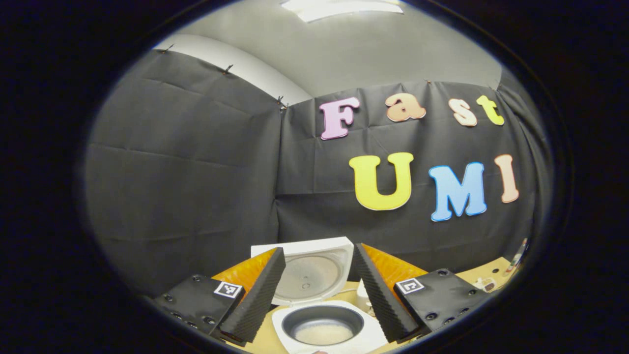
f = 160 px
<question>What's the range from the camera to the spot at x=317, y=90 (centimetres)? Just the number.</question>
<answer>288.3</answer>
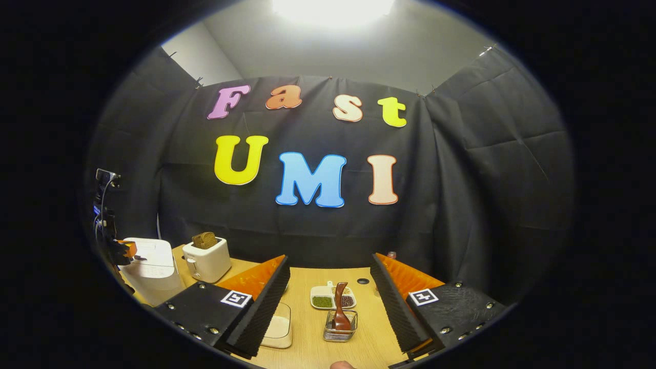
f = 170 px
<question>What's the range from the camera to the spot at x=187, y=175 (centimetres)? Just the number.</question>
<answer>77.1</answer>
